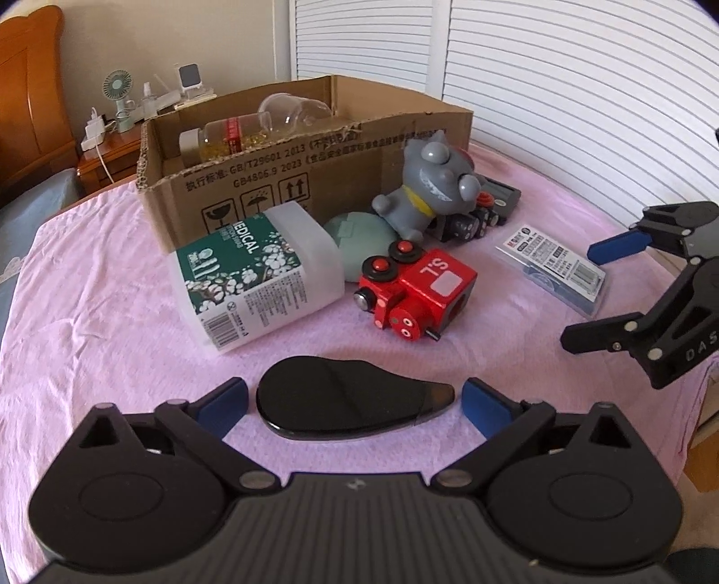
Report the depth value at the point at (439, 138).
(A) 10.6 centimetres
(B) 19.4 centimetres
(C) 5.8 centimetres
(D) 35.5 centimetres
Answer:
B
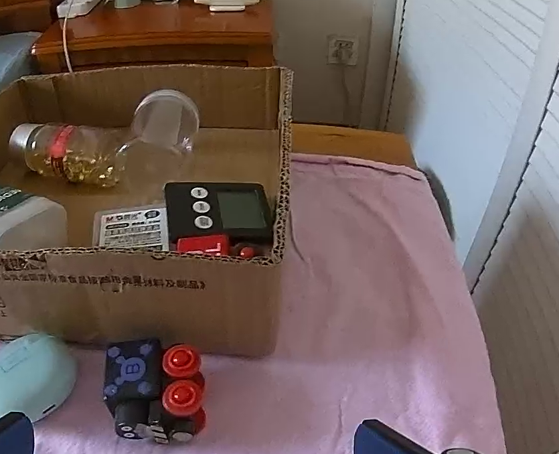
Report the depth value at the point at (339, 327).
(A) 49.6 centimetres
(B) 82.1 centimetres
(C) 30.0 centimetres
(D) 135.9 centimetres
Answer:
C
